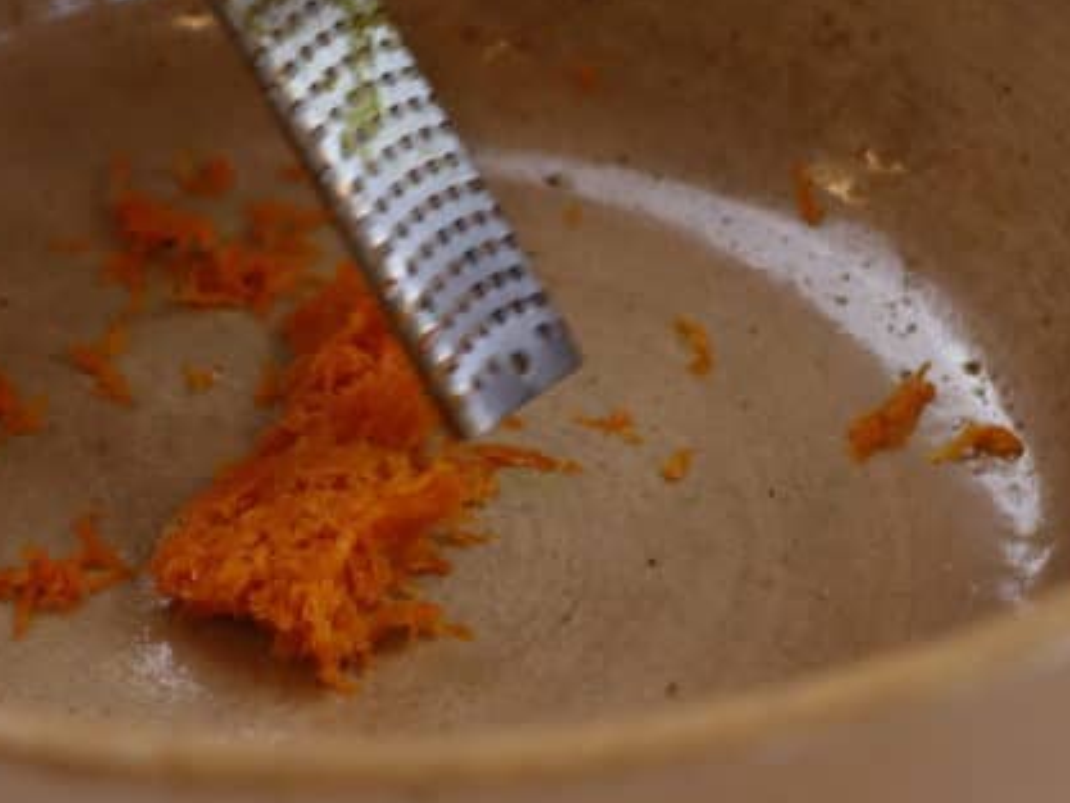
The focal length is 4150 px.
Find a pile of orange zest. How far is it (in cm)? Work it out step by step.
Position in the image: (329, 501)
Edge pixels: (286, 660), (370, 291)
Apparent size = √((370 − 286)² + (660 − 291)²) = 378 px
Physical size ≈ 5.2 cm
Depth = focal length × physical size ÷ apparent size = 4150 × 5.2 ÷ 378 = 57.1 cm
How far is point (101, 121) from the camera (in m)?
0.657
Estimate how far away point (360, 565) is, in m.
0.562
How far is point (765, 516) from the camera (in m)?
0.585
